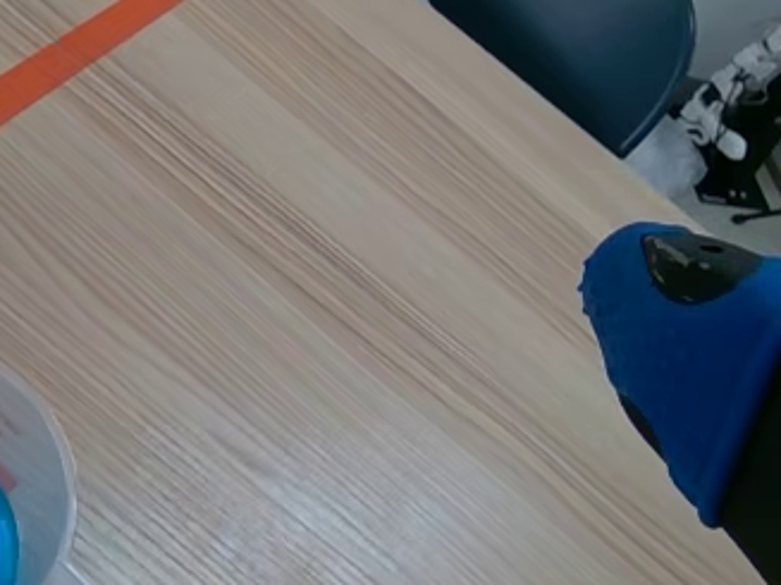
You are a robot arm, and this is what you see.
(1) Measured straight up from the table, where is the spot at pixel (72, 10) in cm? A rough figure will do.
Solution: 0 cm.
